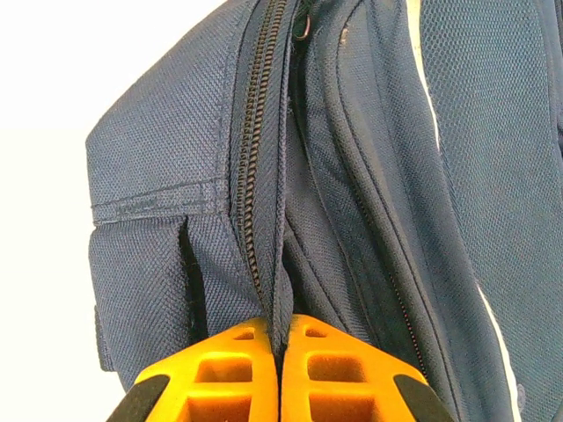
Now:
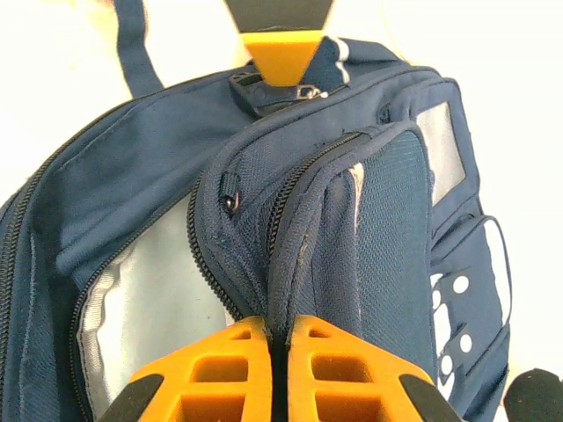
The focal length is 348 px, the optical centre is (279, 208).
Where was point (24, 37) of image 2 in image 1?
out of view
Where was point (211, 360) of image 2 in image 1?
on the gripper
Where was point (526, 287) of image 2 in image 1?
out of view
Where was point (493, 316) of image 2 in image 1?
out of view
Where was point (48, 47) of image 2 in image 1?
out of view
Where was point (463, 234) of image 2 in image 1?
out of view
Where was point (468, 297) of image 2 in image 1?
out of view
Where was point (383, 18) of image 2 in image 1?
out of view
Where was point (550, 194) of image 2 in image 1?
out of view
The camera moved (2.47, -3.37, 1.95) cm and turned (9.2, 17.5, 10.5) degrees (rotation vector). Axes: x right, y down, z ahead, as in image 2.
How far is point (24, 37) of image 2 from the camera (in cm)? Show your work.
In image 1: out of view, so can't triangulate
Depth by eye ≈ 19.9 cm
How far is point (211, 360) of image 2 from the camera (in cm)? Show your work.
In image 1: it moves with the camera, so can't triangulate
Depth by eye ≈ 7.2 cm
